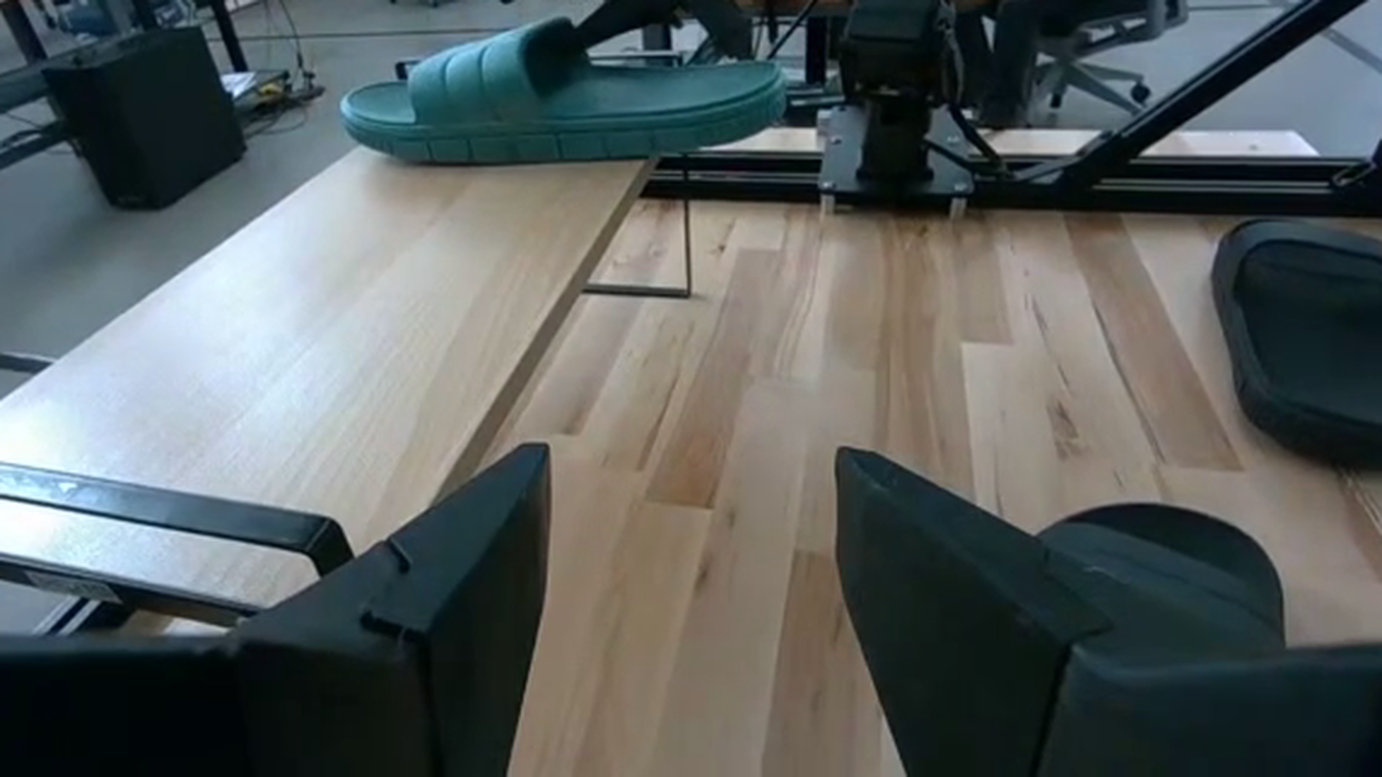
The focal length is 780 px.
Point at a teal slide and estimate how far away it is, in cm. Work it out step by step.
Location: (510, 100)
Endpoints: (343, 99), (781, 79)
Apparent span = sqrt((781 - 343)^2 + (99 - 79)^2) = 438 px
Real span ≈ 26.6 cm
Distance = focal length * real span / apparent span = 780 * 26.6 / 438 = 47.4 cm
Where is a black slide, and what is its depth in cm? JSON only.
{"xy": [1308, 278], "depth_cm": 49.1}
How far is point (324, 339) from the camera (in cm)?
32.9
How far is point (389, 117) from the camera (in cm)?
45.8
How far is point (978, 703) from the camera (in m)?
0.07
